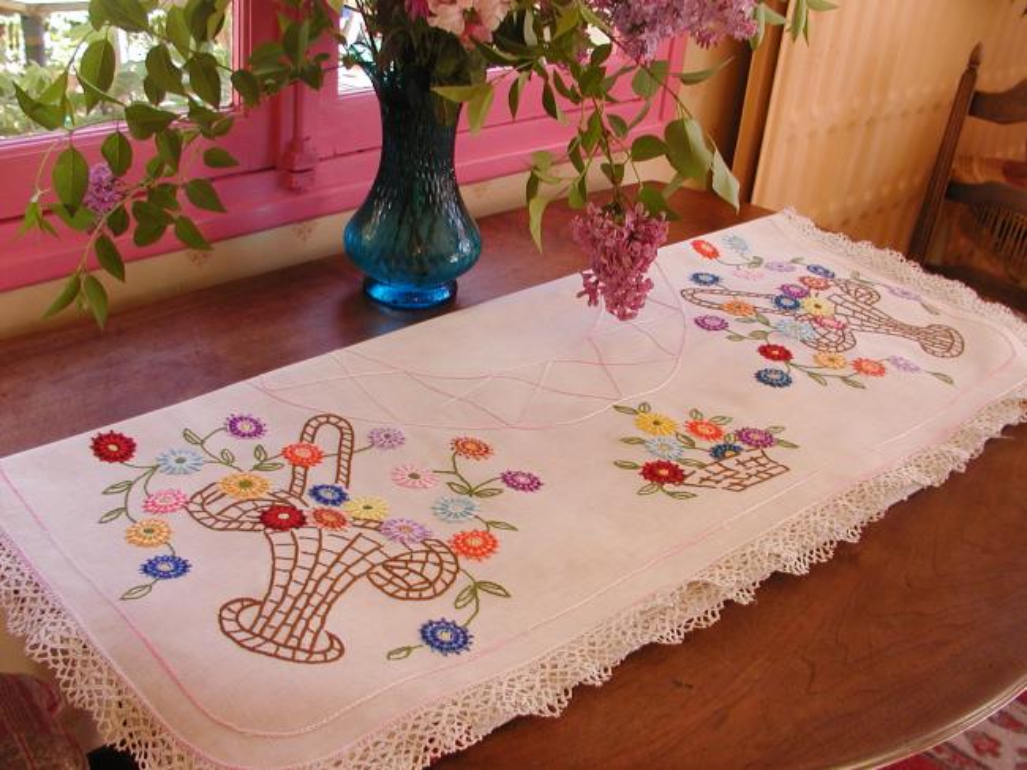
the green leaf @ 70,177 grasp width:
0.1ft
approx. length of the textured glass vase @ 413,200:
0.8ft
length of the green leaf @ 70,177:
0.2ft
